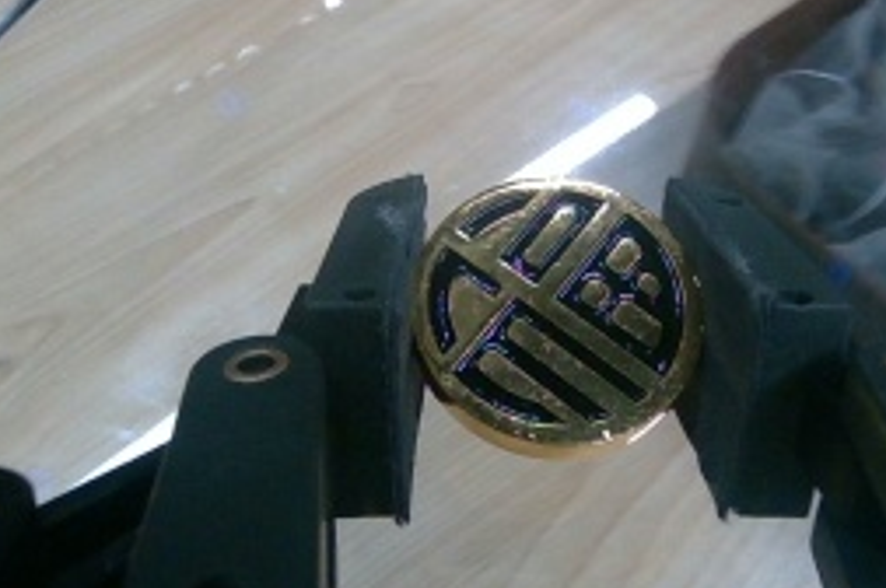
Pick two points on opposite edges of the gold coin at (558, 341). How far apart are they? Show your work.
True size ≈ 3.4 cm
Edge pixels: (558, 183), (558, 456)
Apparent size = 456 − 183 = 273 px
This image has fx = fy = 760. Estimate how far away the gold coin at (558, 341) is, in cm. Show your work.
Depth = focal length × true size ÷ apparent size = 760 × 3.4 ÷ 273 = 9.5 cm
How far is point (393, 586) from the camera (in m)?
0.20
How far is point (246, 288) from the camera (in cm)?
25.1
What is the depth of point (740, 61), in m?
0.22
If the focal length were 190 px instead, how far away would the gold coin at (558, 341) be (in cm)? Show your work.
Depth = focal length × true size ÷ apparent size = 190 × 3.4 ÷ 273 = 2.4 cm
